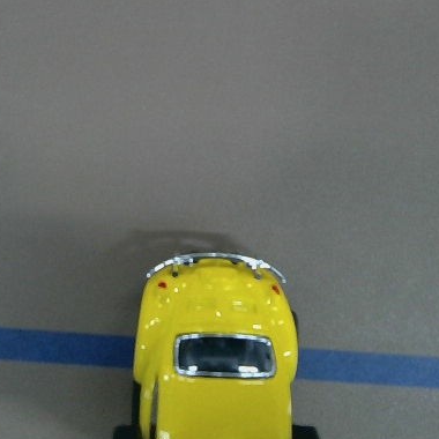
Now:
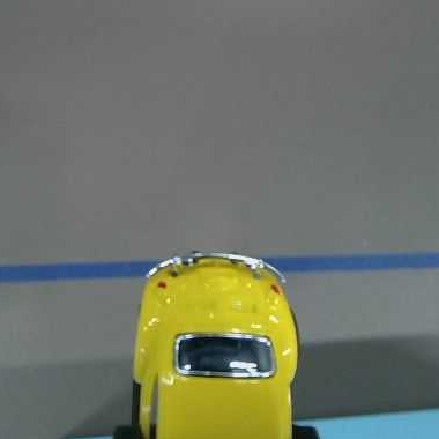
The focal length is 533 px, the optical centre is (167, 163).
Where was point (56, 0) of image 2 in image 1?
out of view
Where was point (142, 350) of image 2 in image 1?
moved
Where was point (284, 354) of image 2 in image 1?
moved
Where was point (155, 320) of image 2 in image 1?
moved
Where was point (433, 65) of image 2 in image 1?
out of view
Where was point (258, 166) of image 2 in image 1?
[331, 200]
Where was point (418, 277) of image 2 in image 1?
out of view
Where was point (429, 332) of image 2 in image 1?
out of view
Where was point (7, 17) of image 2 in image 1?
out of view
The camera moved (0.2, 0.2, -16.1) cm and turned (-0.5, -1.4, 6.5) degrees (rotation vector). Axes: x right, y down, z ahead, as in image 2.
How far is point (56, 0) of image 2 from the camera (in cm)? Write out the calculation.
In image 1: out of view, so can't triangulate
Depth: about 33.2 cm
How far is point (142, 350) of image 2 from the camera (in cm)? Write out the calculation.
In image 1: it moved, so can't triangulate
Depth: about 13.5 cm
